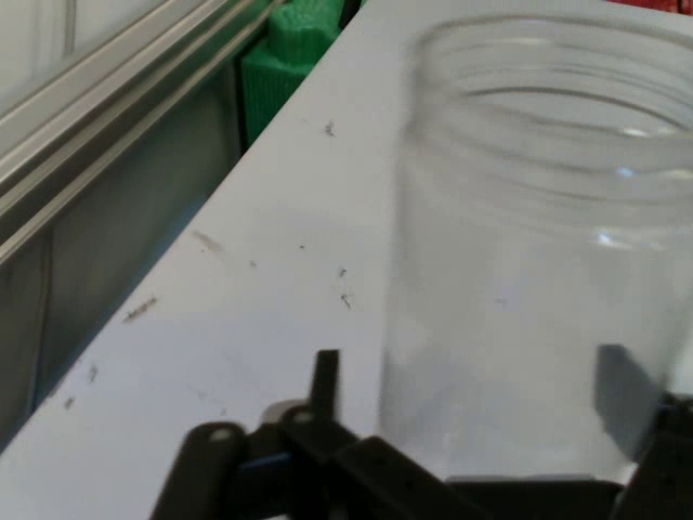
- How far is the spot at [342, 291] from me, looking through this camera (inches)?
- The camera is separated from the spot at [342, 291] by 13.0in.
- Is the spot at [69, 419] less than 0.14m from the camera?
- No
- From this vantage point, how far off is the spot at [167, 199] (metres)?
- The spot at [167, 199] has a depth from the camera of 0.743m.
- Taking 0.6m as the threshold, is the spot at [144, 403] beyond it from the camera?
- No
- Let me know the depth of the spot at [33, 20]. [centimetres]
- The spot at [33, 20] lies at roughly 49.2cm from the camera.
